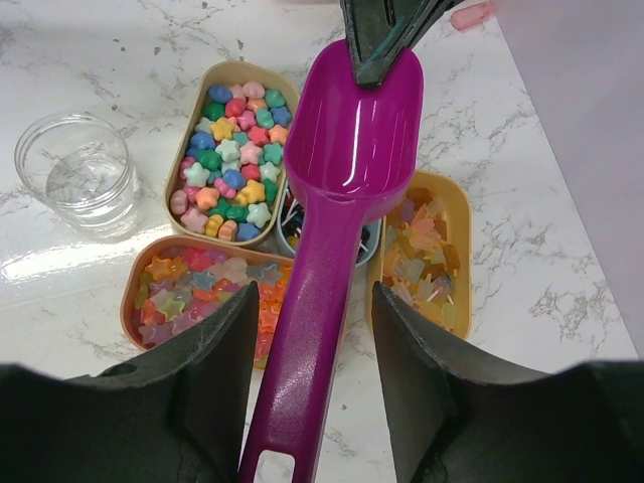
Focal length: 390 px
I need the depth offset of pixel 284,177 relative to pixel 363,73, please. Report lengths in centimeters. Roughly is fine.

17 cm

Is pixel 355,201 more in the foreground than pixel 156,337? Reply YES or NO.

YES

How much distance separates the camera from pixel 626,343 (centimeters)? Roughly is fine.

50 cm

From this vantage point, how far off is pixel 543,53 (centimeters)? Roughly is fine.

53 cm

